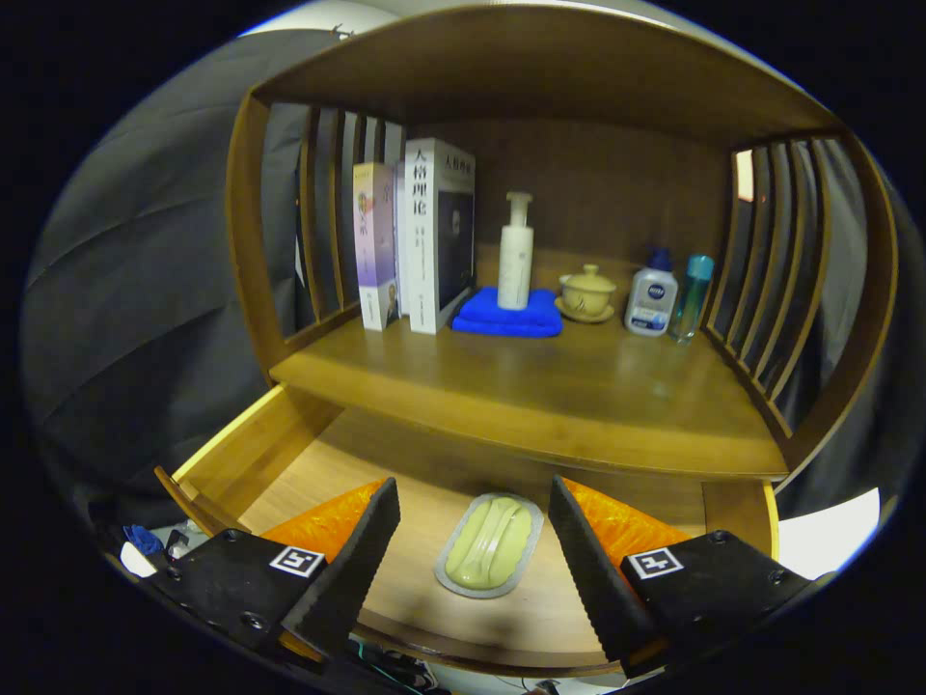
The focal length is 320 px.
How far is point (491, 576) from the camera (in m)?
0.19
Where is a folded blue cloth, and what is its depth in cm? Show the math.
Position in the image: (506, 315)
Opposite edges: (458, 311), (559, 313)
Apparent size = √((559 − 458)² + (313 − 311)²) = 101 px
True size ≈ 12.4 cm
Depth = focal length × true size / apparent size = 320 × 12.4 / 101 = 39.3 cm
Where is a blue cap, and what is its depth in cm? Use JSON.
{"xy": [660, 259], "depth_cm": 34.0}
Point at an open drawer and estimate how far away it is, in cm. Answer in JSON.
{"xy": [283, 464], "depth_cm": 29.0}
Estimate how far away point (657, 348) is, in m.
0.36
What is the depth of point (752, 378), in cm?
26.5
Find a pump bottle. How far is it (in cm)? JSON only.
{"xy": [516, 255], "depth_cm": 38.3}
